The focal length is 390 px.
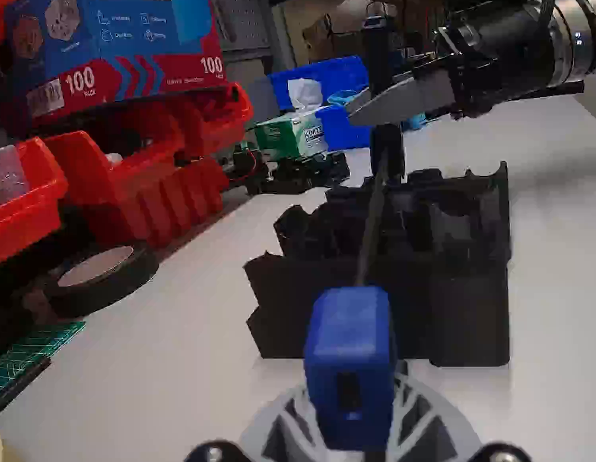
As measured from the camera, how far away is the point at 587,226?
24.5 cm

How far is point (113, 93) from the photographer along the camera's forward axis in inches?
13.20

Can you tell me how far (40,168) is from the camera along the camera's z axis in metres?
0.308

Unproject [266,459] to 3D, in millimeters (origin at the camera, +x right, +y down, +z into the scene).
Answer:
(-8, 48, 77)

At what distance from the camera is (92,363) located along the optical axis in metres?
0.267

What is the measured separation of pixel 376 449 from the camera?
0.104 metres

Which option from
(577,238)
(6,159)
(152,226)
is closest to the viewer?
(577,238)

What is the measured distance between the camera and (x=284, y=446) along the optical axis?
8.9cm

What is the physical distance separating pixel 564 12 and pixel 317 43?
3.643ft

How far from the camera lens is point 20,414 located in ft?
0.762

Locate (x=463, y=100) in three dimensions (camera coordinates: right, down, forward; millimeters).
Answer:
(121, -100, 278)

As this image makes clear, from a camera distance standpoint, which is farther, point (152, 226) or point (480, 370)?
point (152, 226)

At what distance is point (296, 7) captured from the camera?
114.9 centimetres

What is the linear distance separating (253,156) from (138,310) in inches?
14.73

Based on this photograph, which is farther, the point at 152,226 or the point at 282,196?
the point at 282,196

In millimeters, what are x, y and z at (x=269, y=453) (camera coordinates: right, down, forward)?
(-7, 50, 83)

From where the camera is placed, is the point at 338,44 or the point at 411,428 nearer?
the point at 411,428

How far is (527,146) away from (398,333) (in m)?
0.412

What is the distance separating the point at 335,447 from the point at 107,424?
155 millimetres

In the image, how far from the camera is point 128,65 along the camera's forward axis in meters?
0.347

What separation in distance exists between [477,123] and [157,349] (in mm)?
640

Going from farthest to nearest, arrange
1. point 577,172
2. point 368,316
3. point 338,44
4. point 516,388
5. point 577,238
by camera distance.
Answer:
1. point 338,44
2. point 577,172
3. point 577,238
4. point 516,388
5. point 368,316

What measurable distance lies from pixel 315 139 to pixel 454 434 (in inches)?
27.37
